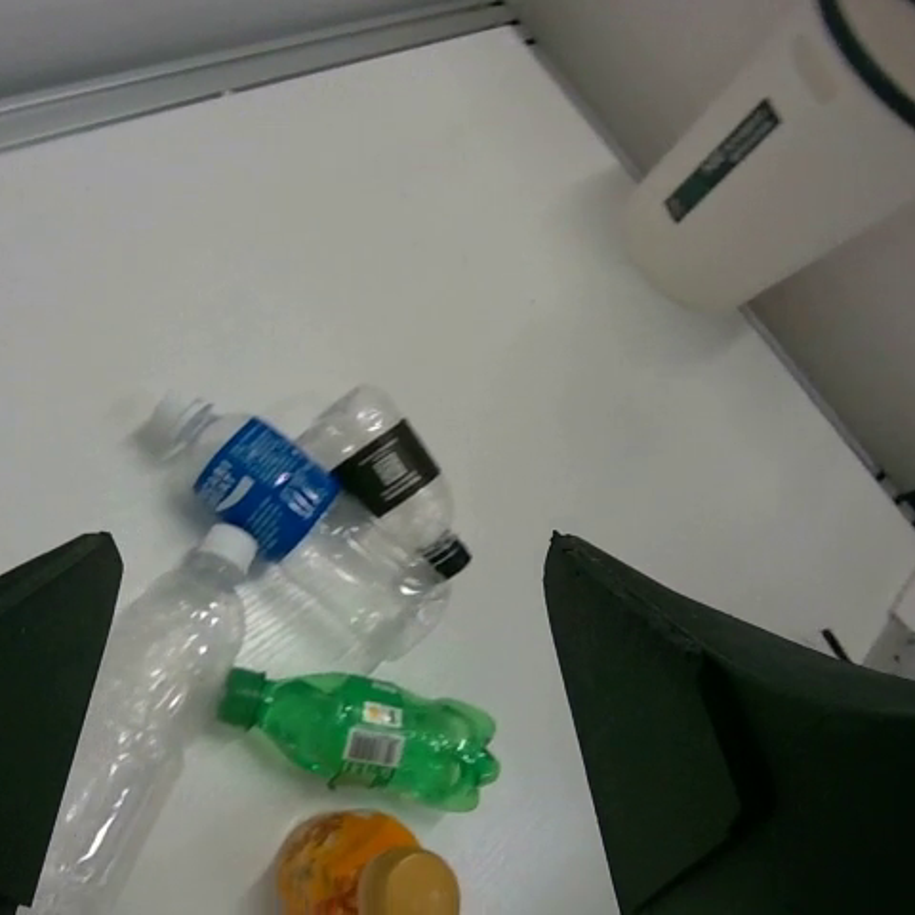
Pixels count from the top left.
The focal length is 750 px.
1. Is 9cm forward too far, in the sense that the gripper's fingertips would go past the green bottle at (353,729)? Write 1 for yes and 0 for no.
1
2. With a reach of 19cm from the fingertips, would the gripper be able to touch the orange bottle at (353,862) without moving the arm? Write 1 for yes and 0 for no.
0
